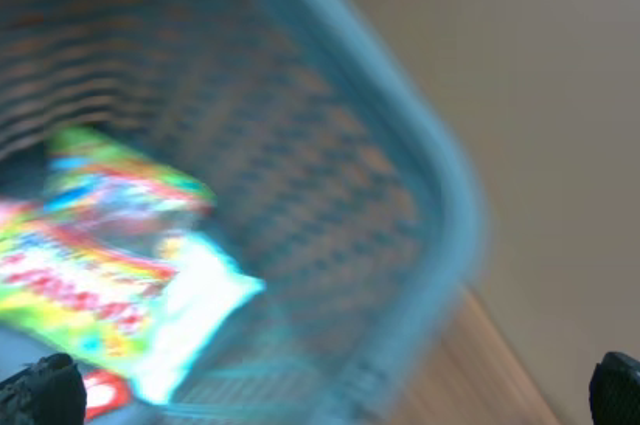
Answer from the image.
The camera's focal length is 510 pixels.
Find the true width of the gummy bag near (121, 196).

12.0 cm

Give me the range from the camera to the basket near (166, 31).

37.0 cm

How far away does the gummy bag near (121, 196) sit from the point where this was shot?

42.0 cm

